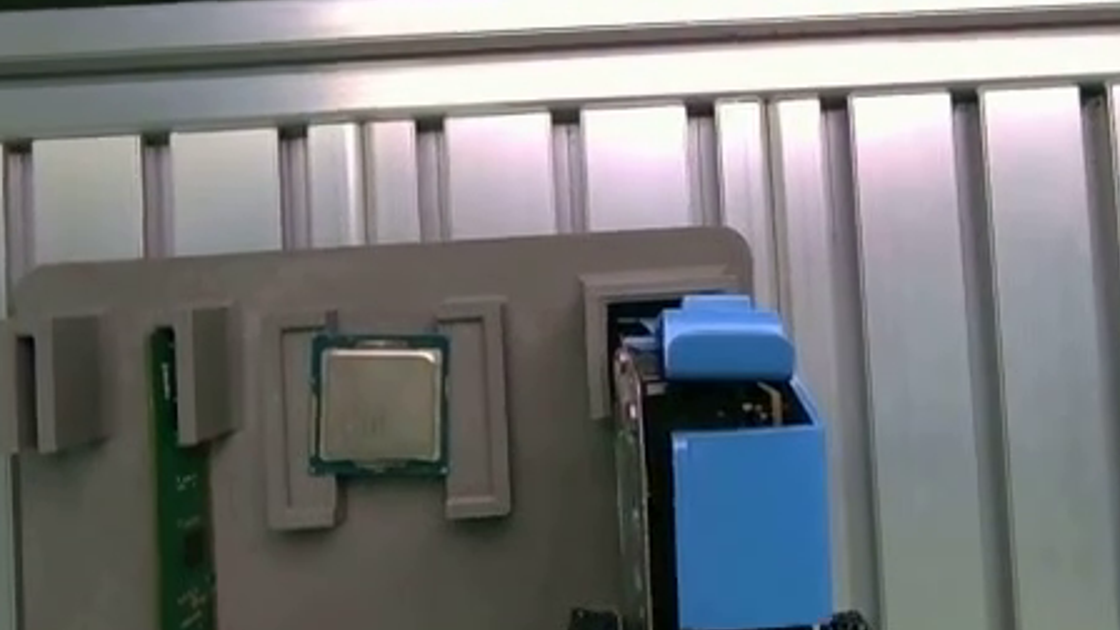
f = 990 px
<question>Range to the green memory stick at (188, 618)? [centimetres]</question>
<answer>25.6 centimetres</answer>
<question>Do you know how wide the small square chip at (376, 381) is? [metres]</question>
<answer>0.035 metres</answer>
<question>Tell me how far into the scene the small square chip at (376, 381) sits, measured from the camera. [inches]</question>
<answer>10.3 inches</answer>
